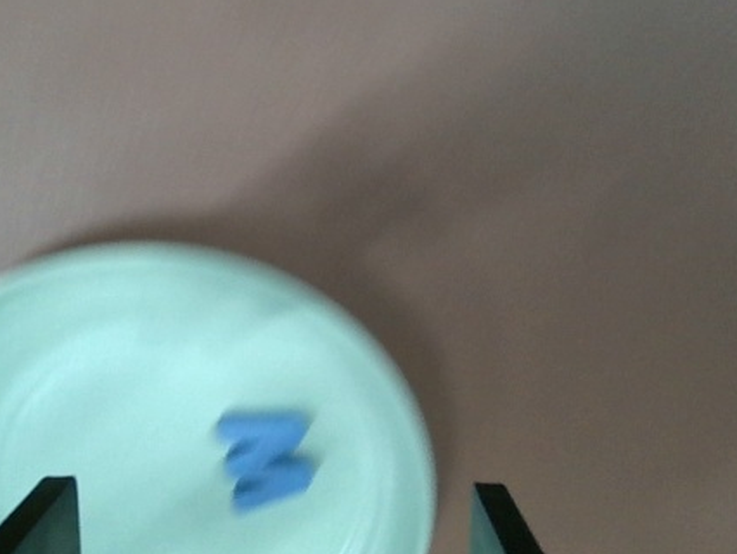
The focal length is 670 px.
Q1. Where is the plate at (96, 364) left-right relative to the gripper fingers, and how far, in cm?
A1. Left: 6.8 cm

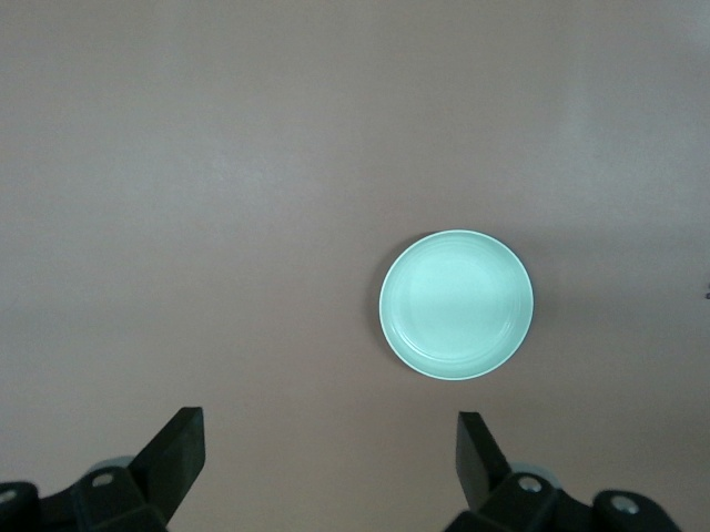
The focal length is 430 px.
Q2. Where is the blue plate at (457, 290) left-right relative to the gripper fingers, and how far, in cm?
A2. Right: 14.2 cm

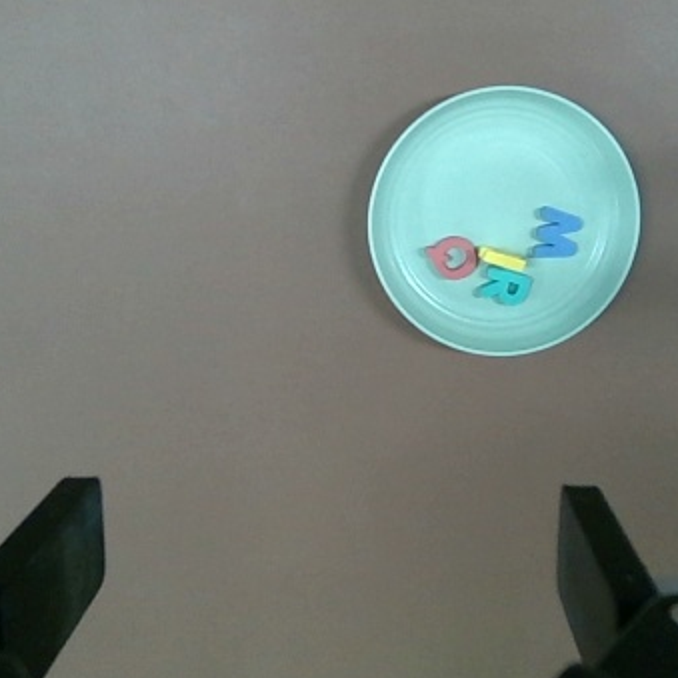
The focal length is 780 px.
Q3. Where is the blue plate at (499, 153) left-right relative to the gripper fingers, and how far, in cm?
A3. Right: 9.6 cm

